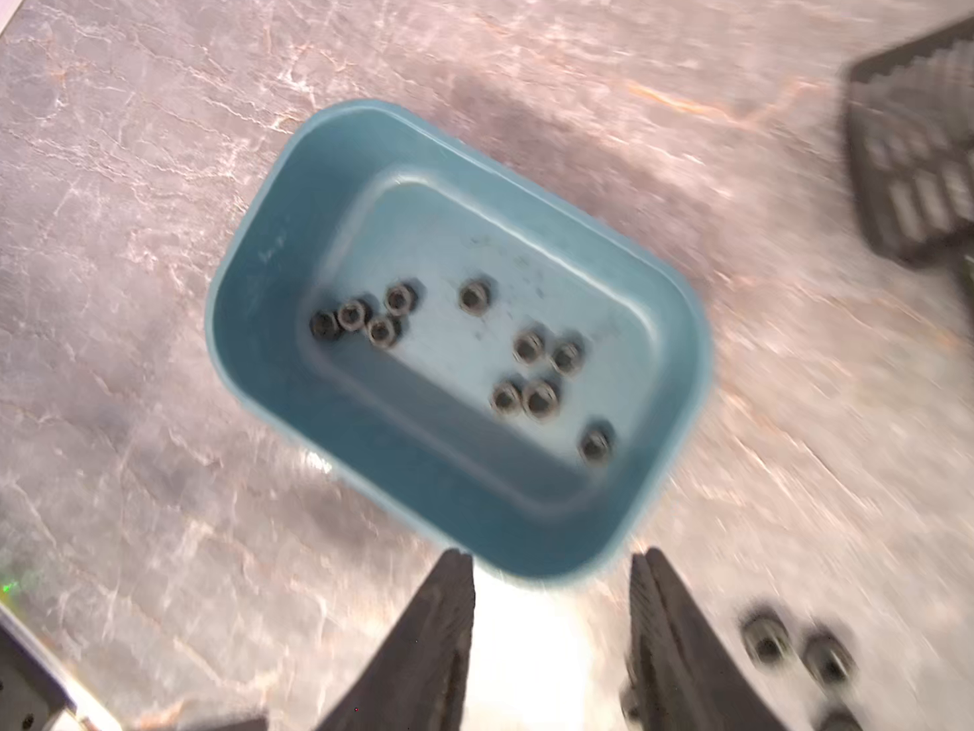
left/right distance from the fingertips to the black slotted scoop near (953, 144)
Report lengths in centimeters. Roughly is fine. -> 21 cm right
Depth to the black slotted scoop near (953, 144), please. Report lengths in centimeters. Roughly is fine. -> about 23 cm
